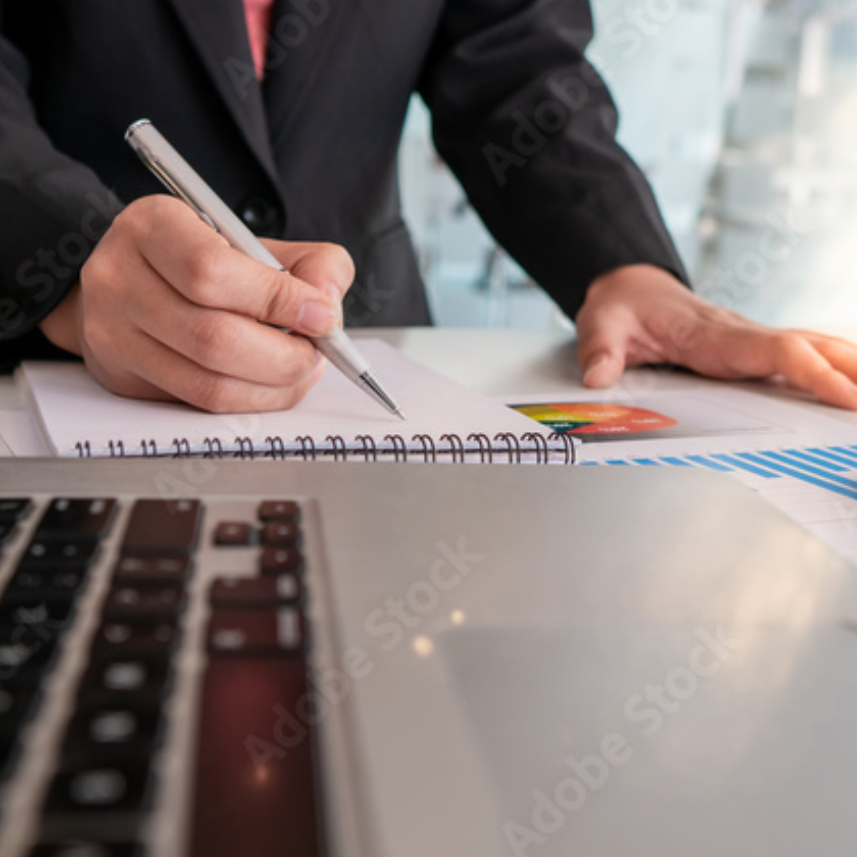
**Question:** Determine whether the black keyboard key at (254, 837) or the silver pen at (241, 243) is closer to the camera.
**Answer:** The black keyboard key sits closer.

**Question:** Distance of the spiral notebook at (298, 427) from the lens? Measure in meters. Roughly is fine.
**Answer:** 0.43 m, roughly.

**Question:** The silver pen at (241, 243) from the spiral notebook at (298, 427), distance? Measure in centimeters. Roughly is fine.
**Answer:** approx 8 cm

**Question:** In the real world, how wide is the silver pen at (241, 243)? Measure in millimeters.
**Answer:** 8 mm, roughly.

